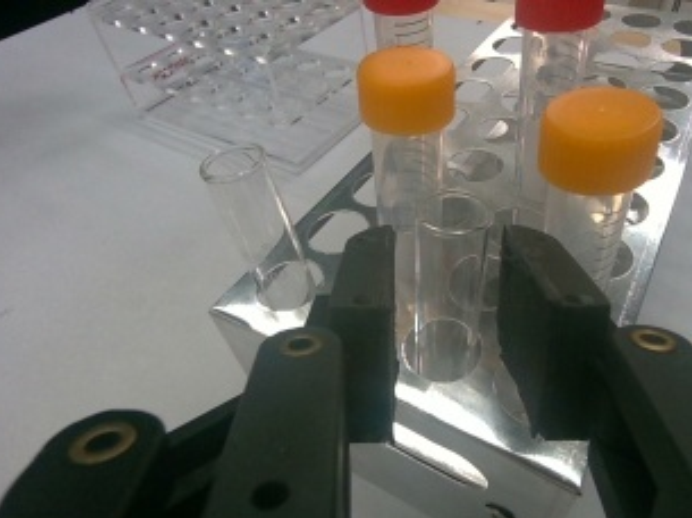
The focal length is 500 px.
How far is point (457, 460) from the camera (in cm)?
11.9
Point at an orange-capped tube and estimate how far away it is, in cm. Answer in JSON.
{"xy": [602, 130], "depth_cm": 8.4}
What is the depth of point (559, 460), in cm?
10.2
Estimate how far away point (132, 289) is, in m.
0.24
